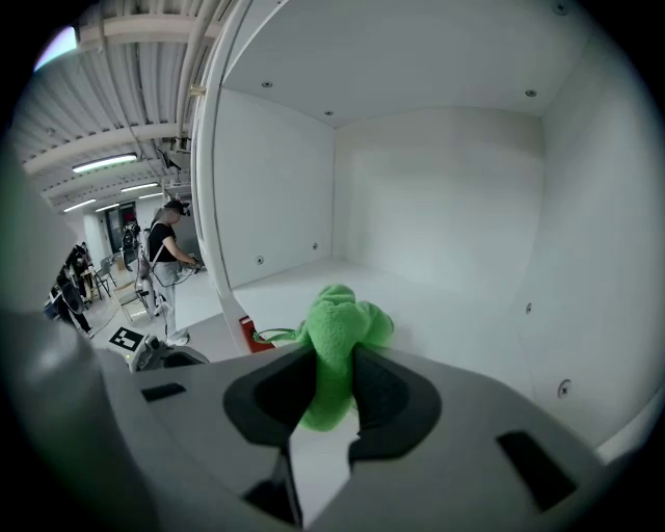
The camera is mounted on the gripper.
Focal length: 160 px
> Looking from the camera, how much further away is the spot at (452, 294) than the cloth at (340, 338)?
13 cm
> farther from camera: the spot at (287, 163) than the spot at (481, 249)? Write 1 for yes and 0 for no.
1
> depth of the spot at (216, 159)
16 cm
> Give me the range from the camera to the shelf board at (457, 317).
18 cm
> Distance of the spot at (227, 238) from the lens?
20 cm
> Estimate how far from the lens the spot at (383, 405) is.
7 cm
> i need the depth for the spot at (269, 334)
16 cm
